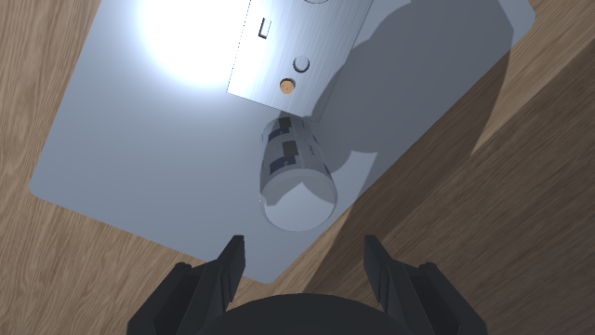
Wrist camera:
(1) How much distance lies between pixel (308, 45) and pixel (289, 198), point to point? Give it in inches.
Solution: ~4.9 inches
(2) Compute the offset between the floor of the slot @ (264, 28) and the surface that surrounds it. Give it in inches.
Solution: ~0.3 inches
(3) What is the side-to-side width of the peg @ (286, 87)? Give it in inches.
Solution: ~0.4 inches
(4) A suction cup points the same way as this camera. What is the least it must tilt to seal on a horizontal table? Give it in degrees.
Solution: ~32 degrees
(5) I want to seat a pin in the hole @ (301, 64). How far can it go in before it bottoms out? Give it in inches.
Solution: ~0.3 inches
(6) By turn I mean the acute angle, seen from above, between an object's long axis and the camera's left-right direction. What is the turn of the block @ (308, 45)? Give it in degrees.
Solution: ~69 degrees
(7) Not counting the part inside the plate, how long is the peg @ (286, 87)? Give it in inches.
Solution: ~0.3 inches
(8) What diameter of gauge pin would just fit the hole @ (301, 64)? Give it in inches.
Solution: ~0.6 inches
